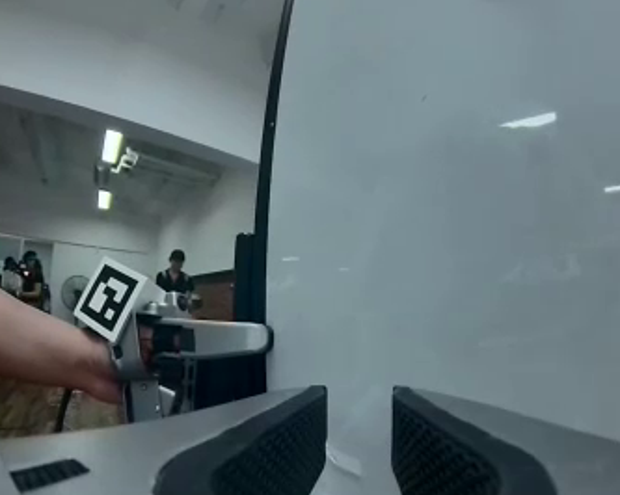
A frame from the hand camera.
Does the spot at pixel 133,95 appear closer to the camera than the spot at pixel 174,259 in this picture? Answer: Yes.
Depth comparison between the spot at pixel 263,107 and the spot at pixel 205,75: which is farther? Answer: spot at pixel 263,107
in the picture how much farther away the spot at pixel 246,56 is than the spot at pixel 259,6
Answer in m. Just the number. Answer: 0.31
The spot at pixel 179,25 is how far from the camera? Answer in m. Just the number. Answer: 1.87
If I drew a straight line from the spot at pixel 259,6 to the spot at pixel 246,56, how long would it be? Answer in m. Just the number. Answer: 0.44
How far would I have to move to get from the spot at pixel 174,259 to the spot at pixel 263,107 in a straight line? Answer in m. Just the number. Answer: 1.93
